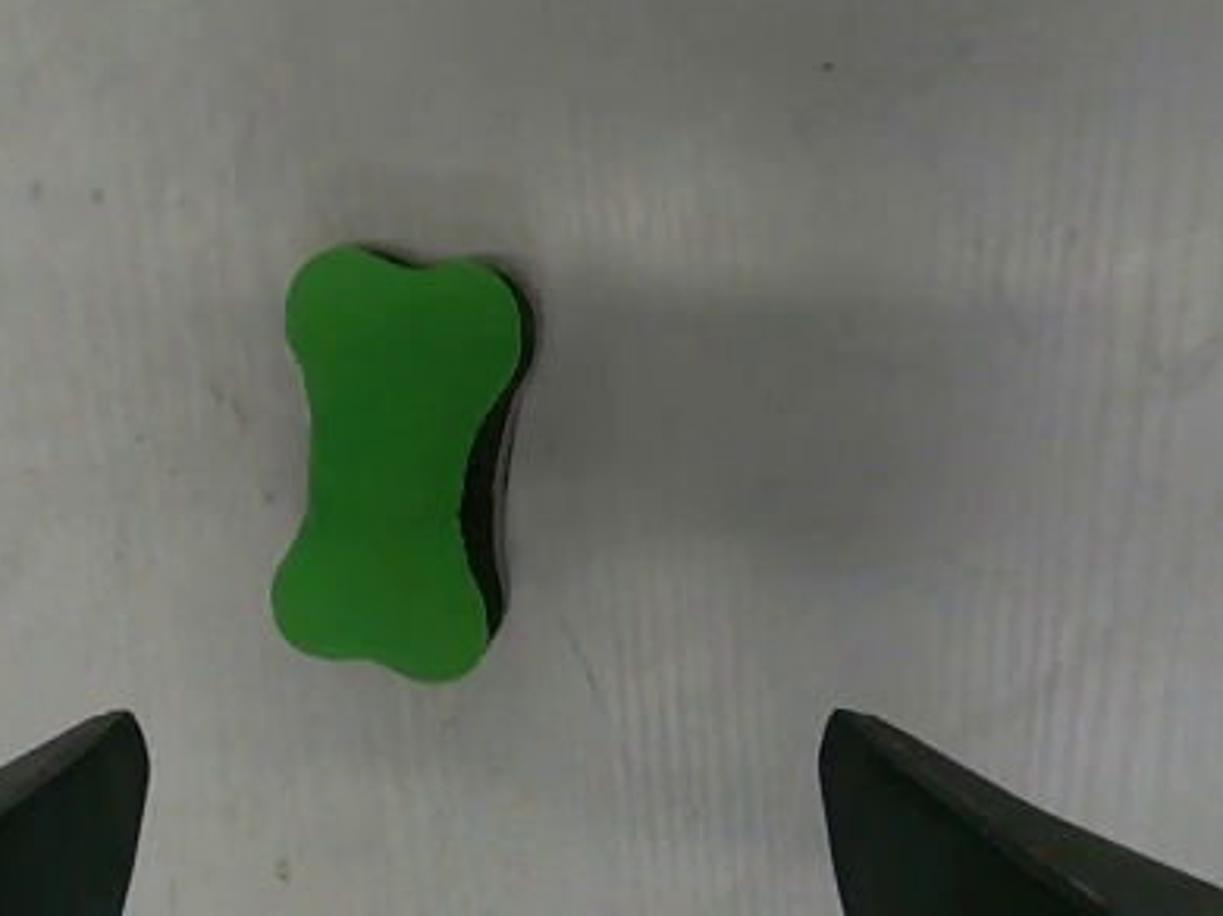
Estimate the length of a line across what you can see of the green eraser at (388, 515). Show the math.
Actual size ≈ 6.7 cm
Endpoints: (373, 659), (414, 269)
Size in pixels = √((414 - 373)² + (659 - 269)²) = 392 px
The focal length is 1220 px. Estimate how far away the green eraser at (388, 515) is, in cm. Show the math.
Depth = focal length × actual size / size in pixels = 1220 × 6.7 / 392 = 20.9 cm
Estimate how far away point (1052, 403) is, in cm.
19.0
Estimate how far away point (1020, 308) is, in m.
0.19
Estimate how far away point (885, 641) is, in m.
0.21
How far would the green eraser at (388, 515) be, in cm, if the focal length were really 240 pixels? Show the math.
Depth = focal length × actual size / size in pixels = 240 × 6.7 / 392 = 4.1 cm
